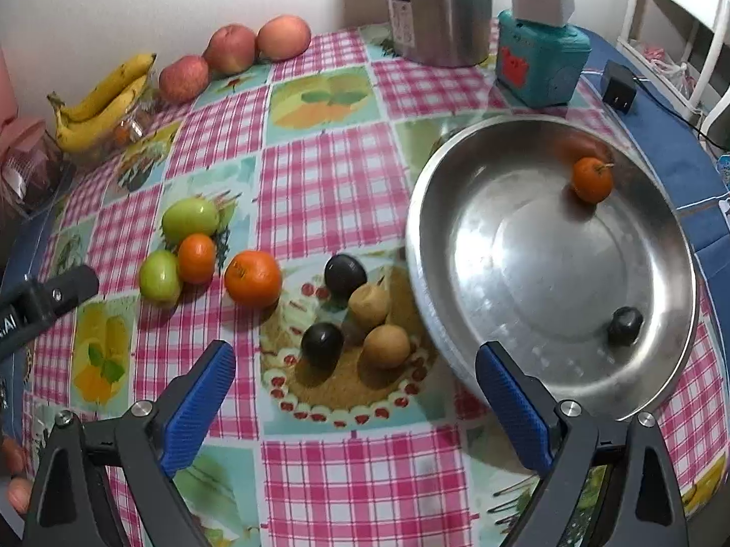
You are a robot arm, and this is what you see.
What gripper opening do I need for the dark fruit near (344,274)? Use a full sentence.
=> The physical width of the dark fruit near (344,274) comes out to 2.4 cm.
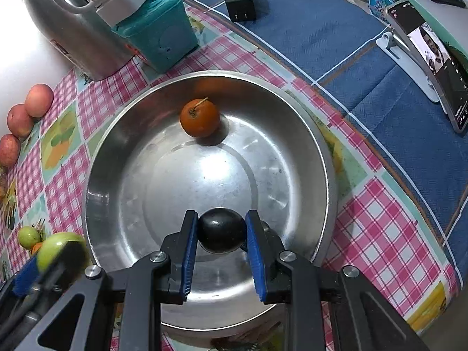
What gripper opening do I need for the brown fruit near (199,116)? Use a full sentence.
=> The physical width of the brown fruit near (199,116) comes out to 3.6 cm.
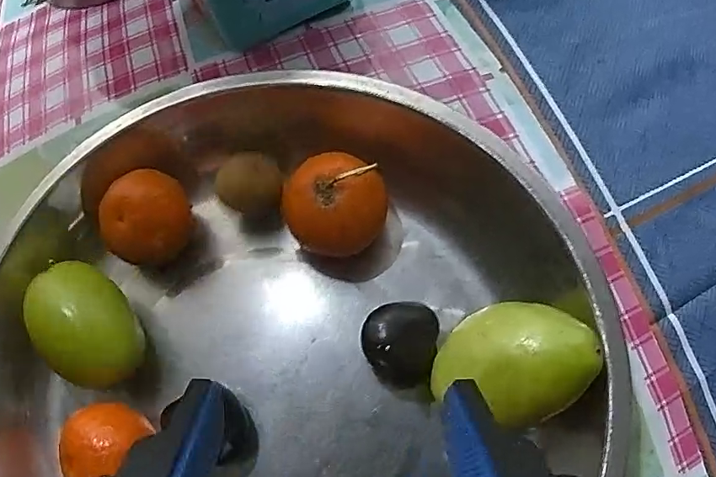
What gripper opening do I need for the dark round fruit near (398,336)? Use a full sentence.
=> The physical width of the dark round fruit near (398,336) comes out to 2.4 cm.
